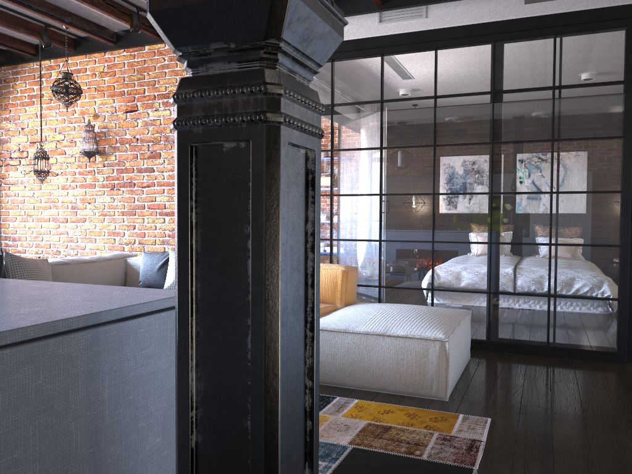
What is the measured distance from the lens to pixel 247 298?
0.66 meters

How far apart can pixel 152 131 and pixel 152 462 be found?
14.8 ft

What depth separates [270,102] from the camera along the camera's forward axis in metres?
0.64

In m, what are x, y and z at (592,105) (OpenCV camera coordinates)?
(1.93, -0.95, 3.83)

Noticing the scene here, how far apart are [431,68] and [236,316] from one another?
3977mm

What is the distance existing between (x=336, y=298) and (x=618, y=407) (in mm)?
1887

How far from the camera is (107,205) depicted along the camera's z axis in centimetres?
528

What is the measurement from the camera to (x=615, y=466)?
2.20 m

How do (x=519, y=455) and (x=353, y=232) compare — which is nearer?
(x=519, y=455)

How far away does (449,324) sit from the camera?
3.29 metres

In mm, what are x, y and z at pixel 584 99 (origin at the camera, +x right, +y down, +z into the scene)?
(1888, -989, 3844)

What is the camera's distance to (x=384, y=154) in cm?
442

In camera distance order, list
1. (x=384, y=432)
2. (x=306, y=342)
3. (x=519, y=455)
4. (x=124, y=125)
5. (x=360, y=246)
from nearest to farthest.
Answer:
(x=306, y=342) → (x=519, y=455) → (x=384, y=432) → (x=360, y=246) → (x=124, y=125)

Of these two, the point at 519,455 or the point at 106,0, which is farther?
the point at 106,0

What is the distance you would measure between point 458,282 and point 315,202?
144 inches

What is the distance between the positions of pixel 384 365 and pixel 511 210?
5.64 feet

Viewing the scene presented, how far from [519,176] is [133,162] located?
3414 millimetres

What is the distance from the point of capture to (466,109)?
164 inches

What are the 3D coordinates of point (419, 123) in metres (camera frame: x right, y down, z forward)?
(0.81, -0.92, 4.30)

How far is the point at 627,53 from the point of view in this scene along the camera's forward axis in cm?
372

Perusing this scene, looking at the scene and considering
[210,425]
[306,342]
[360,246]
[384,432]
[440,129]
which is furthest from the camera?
[360,246]

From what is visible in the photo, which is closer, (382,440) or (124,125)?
(382,440)

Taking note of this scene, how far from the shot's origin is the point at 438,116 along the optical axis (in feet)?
13.9
